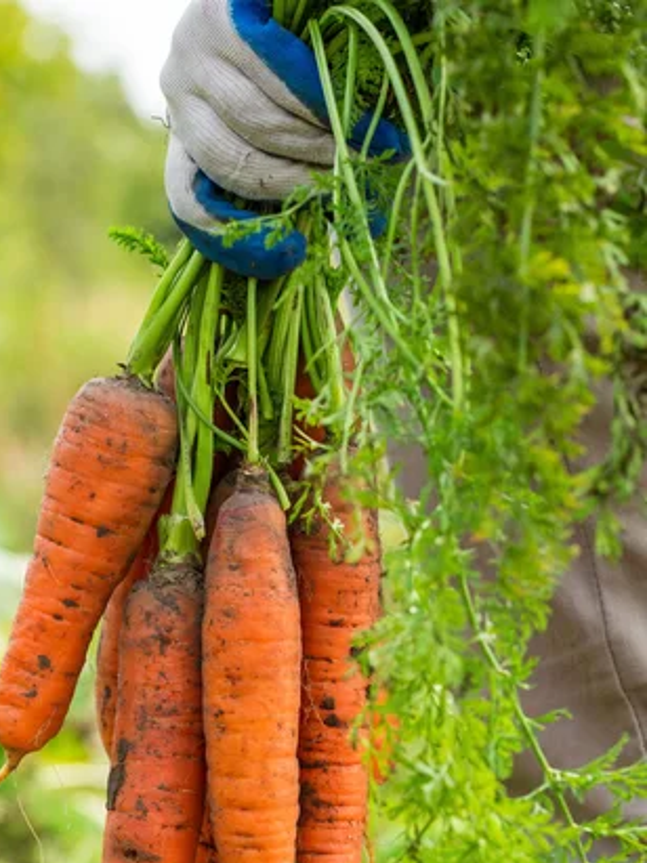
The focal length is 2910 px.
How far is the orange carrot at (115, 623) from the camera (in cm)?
102.2
